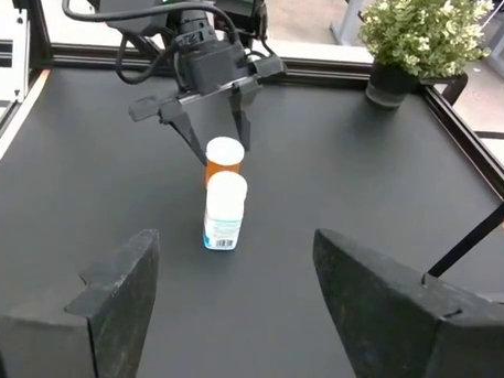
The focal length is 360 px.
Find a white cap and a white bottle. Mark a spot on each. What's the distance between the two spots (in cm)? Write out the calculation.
White cap: at (225, 148), depth: about 43.3 cm
White bottle: at (227, 186), depth: about 36.1 cm
Difference across the image: about 4.6 cm
Depth difference = 43.3 - 36.1 = 7.2 cm
Straight-line distance = sqrt(difference across the image^2 + depth difference^2) = sqrt(4.6^2 + 7.2^2) = 8.5 cm
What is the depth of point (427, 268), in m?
0.410
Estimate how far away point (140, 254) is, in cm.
8.5
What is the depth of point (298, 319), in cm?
35.9
